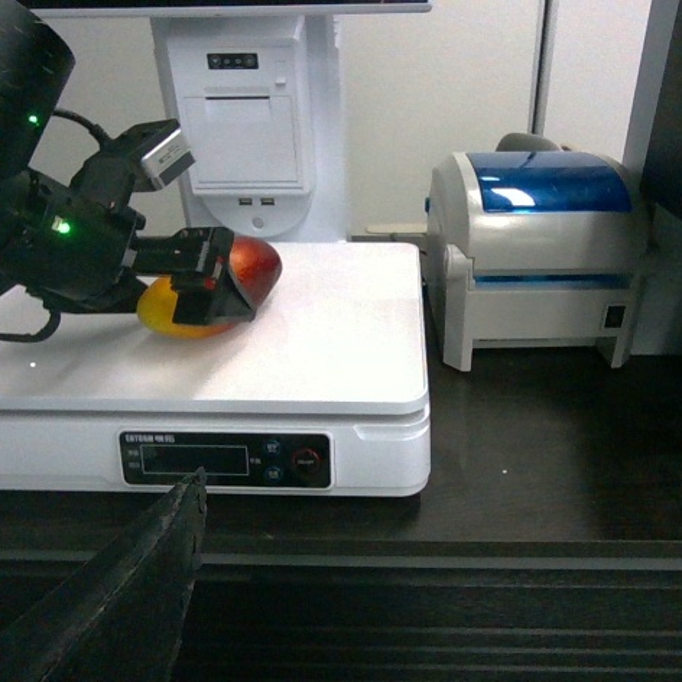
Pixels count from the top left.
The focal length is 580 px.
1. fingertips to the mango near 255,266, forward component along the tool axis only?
32.0 cm
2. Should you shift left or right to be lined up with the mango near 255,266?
left
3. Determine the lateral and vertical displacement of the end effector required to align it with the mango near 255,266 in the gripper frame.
left: 10.8 cm; down: 8.3 cm
